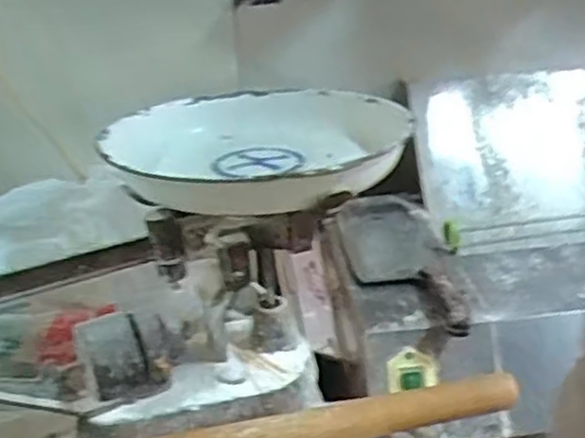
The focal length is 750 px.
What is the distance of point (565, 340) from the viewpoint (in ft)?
2.571

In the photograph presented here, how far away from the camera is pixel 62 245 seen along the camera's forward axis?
0.718 m

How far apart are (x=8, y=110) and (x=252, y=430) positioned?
40.5cm

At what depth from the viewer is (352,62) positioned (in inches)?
41.51

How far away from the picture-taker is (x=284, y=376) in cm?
68.6

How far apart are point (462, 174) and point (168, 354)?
1.865ft

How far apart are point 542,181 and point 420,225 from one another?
21.1 centimetres

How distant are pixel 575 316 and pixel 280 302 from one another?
1.044 ft

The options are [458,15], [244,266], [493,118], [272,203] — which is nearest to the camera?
[272,203]

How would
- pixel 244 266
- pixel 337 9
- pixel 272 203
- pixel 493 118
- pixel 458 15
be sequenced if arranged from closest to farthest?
pixel 272 203 → pixel 244 266 → pixel 337 9 → pixel 493 118 → pixel 458 15

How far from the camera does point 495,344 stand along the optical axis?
77.3cm

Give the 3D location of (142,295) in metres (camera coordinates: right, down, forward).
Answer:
(-0.140, 0.072, 0.702)

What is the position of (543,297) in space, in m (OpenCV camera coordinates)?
(0.273, 0.085, 0.801)

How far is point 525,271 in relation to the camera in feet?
2.826

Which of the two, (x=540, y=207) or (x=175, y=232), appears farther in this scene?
(x=540, y=207)

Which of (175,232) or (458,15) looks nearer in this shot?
(175,232)

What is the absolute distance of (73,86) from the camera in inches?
30.54

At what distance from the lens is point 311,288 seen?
34.38 inches

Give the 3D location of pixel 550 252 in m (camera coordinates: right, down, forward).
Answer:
(0.313, 0.040, 0.895)

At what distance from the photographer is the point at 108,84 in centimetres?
80.8

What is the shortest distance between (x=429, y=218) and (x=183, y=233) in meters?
0.458

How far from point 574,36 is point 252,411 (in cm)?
73.8

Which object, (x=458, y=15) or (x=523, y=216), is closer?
(x=523, y=216)
